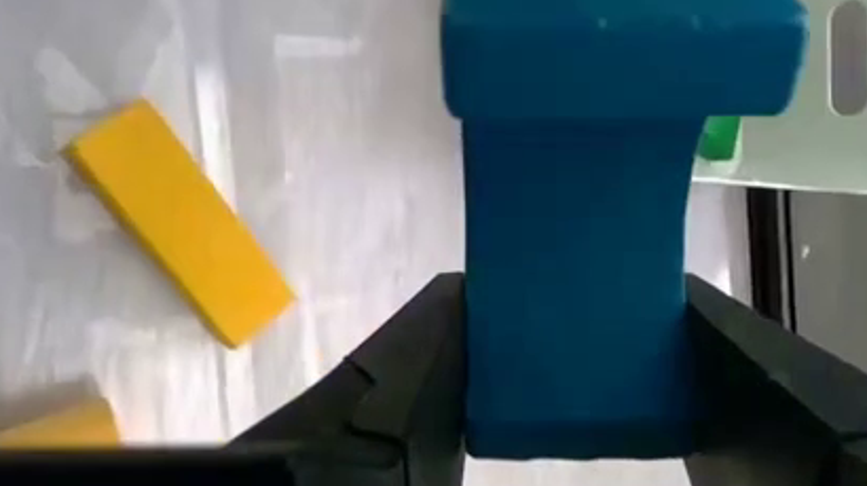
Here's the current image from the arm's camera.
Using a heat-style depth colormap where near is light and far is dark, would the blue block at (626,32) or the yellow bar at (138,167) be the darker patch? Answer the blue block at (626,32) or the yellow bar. The yellow bar.
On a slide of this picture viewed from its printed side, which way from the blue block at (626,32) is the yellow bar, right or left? Left.
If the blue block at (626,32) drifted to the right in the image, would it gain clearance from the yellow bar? Yes.
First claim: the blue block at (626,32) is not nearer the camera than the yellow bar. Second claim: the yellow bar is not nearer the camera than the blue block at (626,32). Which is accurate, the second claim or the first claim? The second claim.
